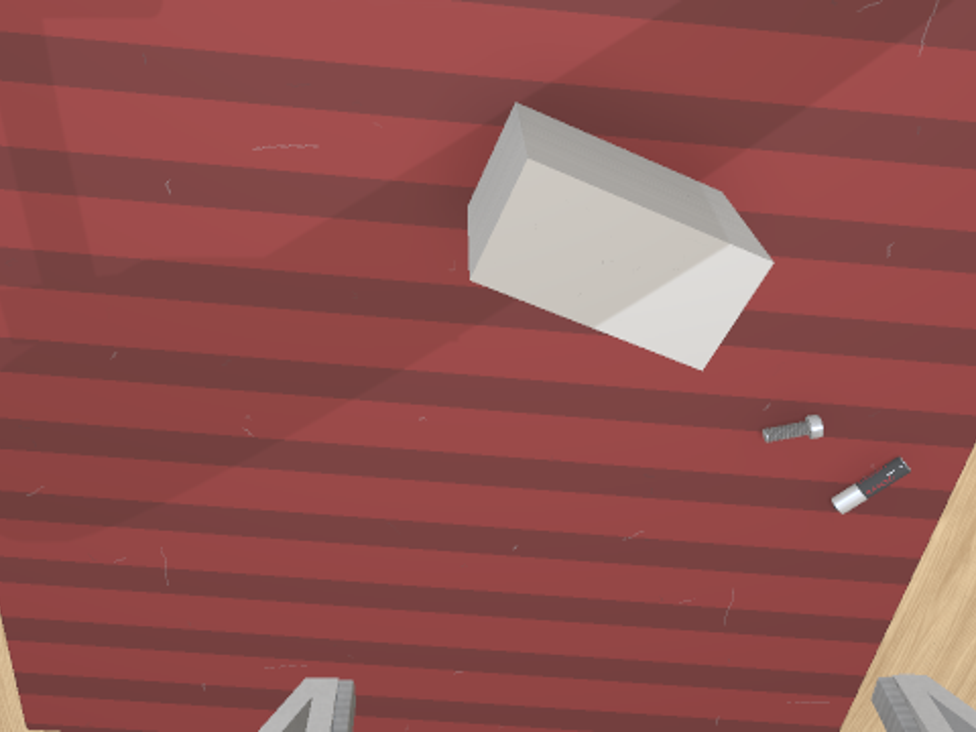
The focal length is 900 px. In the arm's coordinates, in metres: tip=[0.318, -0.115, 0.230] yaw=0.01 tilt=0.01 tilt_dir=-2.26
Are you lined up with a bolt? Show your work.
Bolt: pixel (796, 430)
Going straight down, the gripper lands at: (506, 106)
Gap right in the picture ~ 0.159 m
Gap up in the picture ~ -0.173 m
Picture right, in the arm's axes = (cos(yaw), sin(yaw)) = (cos(0.01), sin(0.01)) = (1.000, 0.010)
Picture up, in the arm's axes = (-sin(yaw), cos(yaw)) = (-0.010, 1.000)
Move = gap right * picture right + gap up * picture up = 0.159 * (1.000, 0.010) + (-0.173) * (-0.010, 1.000) = (0.161, -0.171) m
Goal = tip + move = (0.318, -0.115) + (0.161, -0.171) = (0.479, -0.286) m
Distance to move = sqrt(0.161**2 + (-0.171)**2) = 0.235 m
Lined up (within 0.02 m)? 0.235 >= 0.02, so no
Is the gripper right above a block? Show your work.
Block: pixel (611, 240)
Going straight down, the gripper lands at: (506, 106)
Gap right in the picture ~ 0.038 m
Gap up in the picture ~ -0.031 m
Picture right, in the arm's axes = (cos(yaw), sin(yaw)) = (cos(0.01), sin(0.01)) = (1.000, 0.010)
Picture up, in the arm's axes = (-sin(yaw), cos(yaw)) = (-0.010, 1.000)
Move = gap right * picture right + gap up * picture up = 0.038 * (1.000, 0.010) + (-0.031) * (-0.010, 1.000) = (0.038, -0.031) m
Goal = tip + move = (0.318, -0.115) + (0.038, -0.031) = (0.356, -0.146) m
Distance to move = sqrt(0.038**2 + (-0.031)**2) = 0.049 m
Lined up (within 0.02 m)? 0.049 >= 0.02, so no
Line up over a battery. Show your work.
Battery: pixel (871, 484)
Going straight down, the gripper lands at: (506, 106)
Gap right in the picture ~ 0.208 m
Gap up in the picture ~ -0.210 m
Picture right, in the arm's axes = (cos(yaw), sin(yaw)) = (cos(0.01), sin(0.01)) = (1.000, 0.010)
Picture up, in the arm's axes = (-sin(yaw), cos(yaw)) = (-0.010, 1.000)
Move = gap right * picture right + gap up * picture up = 0.208 * (1.000, 0.010) + (-0.210) * (-0.010, 1.000) = (0.210, -0.208) m
Goal = tip + move = (0.318, -0.115) + (0.210, -0.208) = (0.528, -0.323) m
Distance to move = sqrt(0.210**2 + (-0.208)**2) = 0.296 m
Lined up to begin with (within 0.02 m)? 0.296 >= 0.02, so no
